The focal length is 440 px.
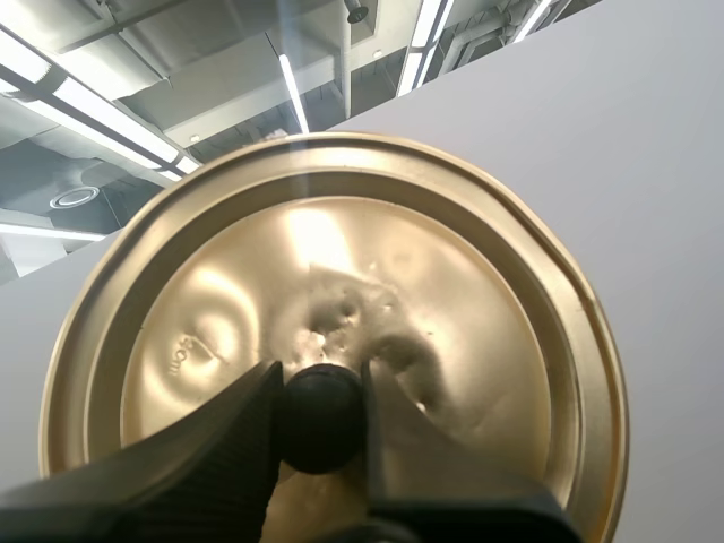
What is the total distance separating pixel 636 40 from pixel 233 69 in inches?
85.60

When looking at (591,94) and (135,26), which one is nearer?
(591,94)

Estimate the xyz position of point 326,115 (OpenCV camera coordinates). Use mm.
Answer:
(-284, -1004, 2854)

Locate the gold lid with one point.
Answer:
(341, 260)

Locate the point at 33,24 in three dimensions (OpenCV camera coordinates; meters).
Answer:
(-1.178, -0.862, 1.529)

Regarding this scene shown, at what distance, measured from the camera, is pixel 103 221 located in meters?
2.62

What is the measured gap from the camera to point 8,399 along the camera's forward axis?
244mm

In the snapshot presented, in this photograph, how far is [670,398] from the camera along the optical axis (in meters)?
0.25

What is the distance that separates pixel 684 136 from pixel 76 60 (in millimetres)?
2122

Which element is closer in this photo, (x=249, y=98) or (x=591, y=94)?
(x=591, y=94)

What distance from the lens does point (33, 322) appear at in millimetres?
249

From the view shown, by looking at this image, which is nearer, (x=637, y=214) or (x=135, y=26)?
(x=637, y=214)

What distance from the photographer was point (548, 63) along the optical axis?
0.987ft

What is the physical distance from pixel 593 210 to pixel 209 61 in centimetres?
214.8

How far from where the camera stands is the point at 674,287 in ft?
0.86

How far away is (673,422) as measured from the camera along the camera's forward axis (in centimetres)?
24.3

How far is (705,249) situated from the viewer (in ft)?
0.87

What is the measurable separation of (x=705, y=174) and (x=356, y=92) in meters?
2.78
